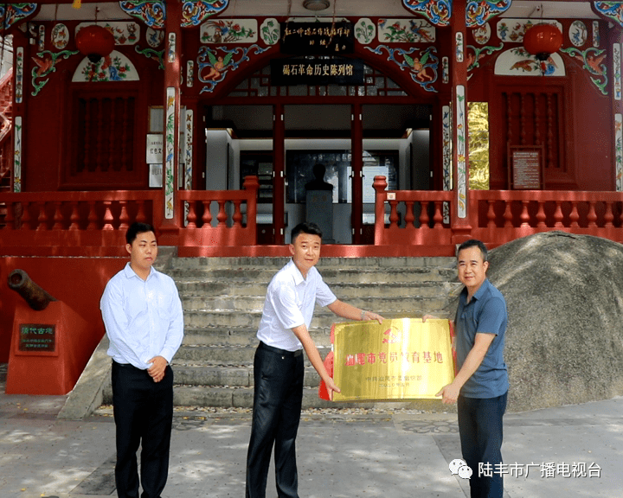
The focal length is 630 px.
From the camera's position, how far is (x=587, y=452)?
422 cm

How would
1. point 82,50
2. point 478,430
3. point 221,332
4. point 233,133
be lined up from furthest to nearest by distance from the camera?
point 233,133 → point 82,50 → point 221,332 → point 478,430

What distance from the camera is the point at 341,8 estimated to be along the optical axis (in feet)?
32.2

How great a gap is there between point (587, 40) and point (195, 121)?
255 inches

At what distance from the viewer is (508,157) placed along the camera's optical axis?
32.4 ft

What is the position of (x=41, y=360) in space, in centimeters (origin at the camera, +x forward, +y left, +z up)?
(630, 271, -113)

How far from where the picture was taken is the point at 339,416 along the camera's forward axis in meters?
5.32

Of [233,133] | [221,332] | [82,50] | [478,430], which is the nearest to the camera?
[478,430]

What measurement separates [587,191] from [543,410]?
193 inches

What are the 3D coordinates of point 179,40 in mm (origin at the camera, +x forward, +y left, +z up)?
(8922, 1878, 2973)

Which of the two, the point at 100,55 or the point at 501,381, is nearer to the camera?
the point at 501,381

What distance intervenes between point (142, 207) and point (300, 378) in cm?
600

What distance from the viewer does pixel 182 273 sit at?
807 cm

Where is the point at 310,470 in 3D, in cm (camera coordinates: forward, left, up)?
(398, 1, -141)

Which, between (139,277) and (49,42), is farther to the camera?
(49,42)

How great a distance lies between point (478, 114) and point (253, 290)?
16.3 ft

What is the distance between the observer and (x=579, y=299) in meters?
5.89

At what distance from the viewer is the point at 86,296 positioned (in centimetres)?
827

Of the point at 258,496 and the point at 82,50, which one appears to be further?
the point at 82,50

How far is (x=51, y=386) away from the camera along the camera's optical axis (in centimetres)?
628

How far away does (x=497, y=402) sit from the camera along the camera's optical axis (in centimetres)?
284

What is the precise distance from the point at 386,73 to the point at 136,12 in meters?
4.03

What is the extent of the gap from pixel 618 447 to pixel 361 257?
15.3ft
